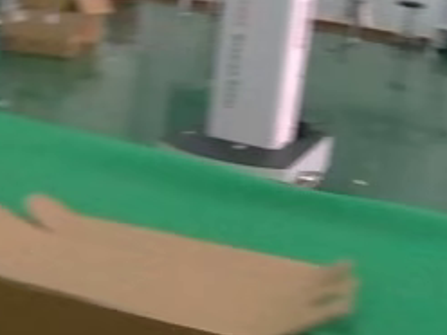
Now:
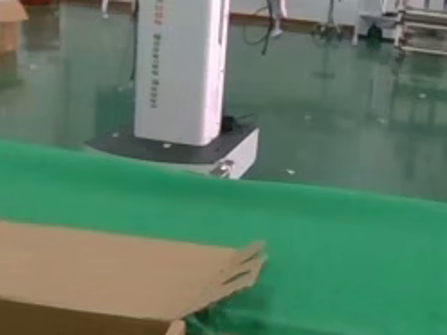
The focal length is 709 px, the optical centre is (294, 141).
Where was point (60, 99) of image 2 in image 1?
[136, 93]
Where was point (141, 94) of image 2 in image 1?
[217, 94]
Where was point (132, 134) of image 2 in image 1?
[206, 132]
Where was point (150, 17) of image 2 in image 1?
[230, 17]
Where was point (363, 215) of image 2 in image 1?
out of view
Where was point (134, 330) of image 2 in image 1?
out of view
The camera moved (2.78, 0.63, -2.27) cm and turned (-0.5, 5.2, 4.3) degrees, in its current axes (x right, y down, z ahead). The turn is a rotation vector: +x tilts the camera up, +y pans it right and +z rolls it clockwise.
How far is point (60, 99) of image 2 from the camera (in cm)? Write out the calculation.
Match in image 1: (136, 93)
Lens distortion: small
With the camera's turn undone = (136, 93) rotated by (0.5, -5.2, -4.3) degrees = (63, 100)
Shift in x = 63 - 60 = 3 px, too small to triangulate
Depth ≈ 419.6 cm
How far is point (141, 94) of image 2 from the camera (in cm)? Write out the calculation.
Match in image 1: (217, 94)
Lens distortion: small
With the camera's turn undone = (217, 94) rotated by (0.5, -5.2, -4.3) degrees = (147, 95)
Shift in x = 147 - 141 = 6 px, too small to triangulate
Depth ≈ 263.1 cm
